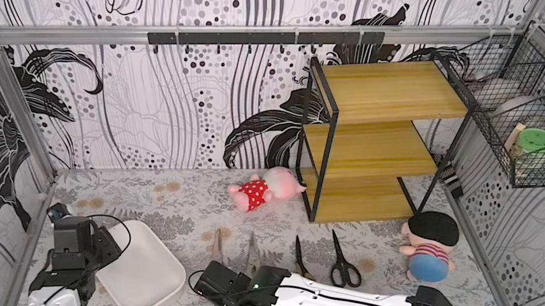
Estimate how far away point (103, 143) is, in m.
1.197
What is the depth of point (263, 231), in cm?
110.2
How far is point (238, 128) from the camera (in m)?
1.175
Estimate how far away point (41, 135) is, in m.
1.170
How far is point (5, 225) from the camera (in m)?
1.054
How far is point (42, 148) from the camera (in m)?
1.187
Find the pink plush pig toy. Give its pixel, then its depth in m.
(279, 182), 1.118 m
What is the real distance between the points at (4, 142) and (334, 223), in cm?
86.6
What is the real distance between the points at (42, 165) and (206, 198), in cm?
48.7
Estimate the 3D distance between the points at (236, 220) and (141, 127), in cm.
36.9
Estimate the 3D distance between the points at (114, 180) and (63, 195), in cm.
14.5
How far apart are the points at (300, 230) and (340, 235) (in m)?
0.104
